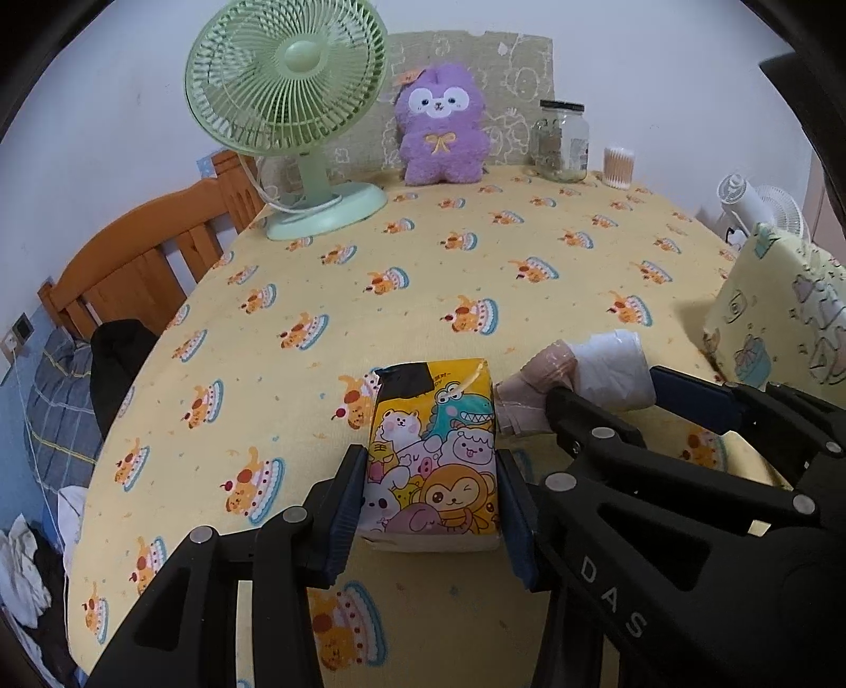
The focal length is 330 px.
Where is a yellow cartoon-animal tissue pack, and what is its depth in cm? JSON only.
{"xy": [430, 488], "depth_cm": 10.1}
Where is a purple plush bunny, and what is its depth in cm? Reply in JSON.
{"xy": [439, 110], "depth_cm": 36.7}
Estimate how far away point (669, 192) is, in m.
0.519
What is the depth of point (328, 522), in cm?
7.4
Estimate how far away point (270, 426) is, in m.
0.166
